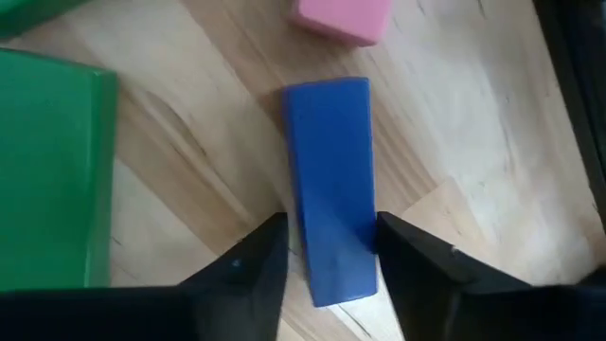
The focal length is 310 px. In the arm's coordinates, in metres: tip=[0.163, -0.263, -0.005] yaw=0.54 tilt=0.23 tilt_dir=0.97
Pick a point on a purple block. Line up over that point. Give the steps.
Purple block: at (329, 189)
Spot straight below the gripper: (339, 223)
Gap right in the picture ≈ -0.006 m
Gap up in the picture ≈ 0.017 m
Picture right, in the arm's axes = (cos(yaw), sin(yaw)) = (cos(0.54), sin(0.54)) = (0.858, 0.514)
Picture up, in the arm's axes = (-sin(yaw), cos(yaw)) = (-0.514, 0.858)
Move = gap right * picture right + gap up * picture up = -0.006 * (0.858, 0.514) + 0.017 * (-0.514, 0.858) = (-0.014, 0.012) m
Goal = tip + move = (0.163, -0.263) + (-0.014, 0.012) = (0.149, -0.251) m
Distance to move = sqrt((-0.014)^2 + 0.012^2) = 0.018 m
Lined up before the move (within 0.02 m)? 0.018 < 0.02, so yes
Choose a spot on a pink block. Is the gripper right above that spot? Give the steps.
Pink block: at (343, 19)
Spot straight below the gripper: (339, 223)
Gap right in the picture ≈ -0.001 m
Gap up in the picture ≈ 0.066 m
Picture right, in the arm's axes = (cos(yaw), sin(yaw)) = (cos(0.54), sin(0.54)) = (0.858, 0.514)
Picture up, in the arm's axes = (-sin(yaw), cos(yaw)) = (-0.514, 0.858)
Move = gap right * picture right + gap up * picture up = -0.001 * (0.858, 0.514) + 0.066 * (-0.514, 0.858) = (-0.035, 0.056) m
Goal = tip + move = (0.163, -0.263) + (-0.035, 0.056) = (0.128, -0.207) m
Distance to move = sqrt((-0.035)^2 + 0.056^2) = 0.066 m
Lined up (within 0.02 m)? 0.066 >= 0.02, so no
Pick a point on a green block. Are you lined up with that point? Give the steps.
Green block: at (52, 162)
Spot straight below the gripper: (339, 223)
Gap right in the picture ≈ -0.080 m
Gap up in the picture ≈ 0.028 m
Picture right, in the arm's axes = (cos(yaw), sin(yaw)) = (cos(0.54), sin(0.54)) = (0.858, 0.514)
Picture up, in the arm's axes = (-sin(yaw), cos(yaw)) = (-0.514, 0.858)
Move = gap right * picture right + gap up * picture up = -0.080 * (0.858, 0.514) + 0.028 * (-0.514, 0.858) = (-0.083, -0.017) m
Goal = tip + move = (0.163, -0.263) + (-0.083, -0.017) = (0.080, -0.280) m
Distance to move = sqrt((-0.083)^2 + (-0.017)^2) = 0.085 m
Lined up (within 0.02 m)? 0.085 >= 0.02, so no
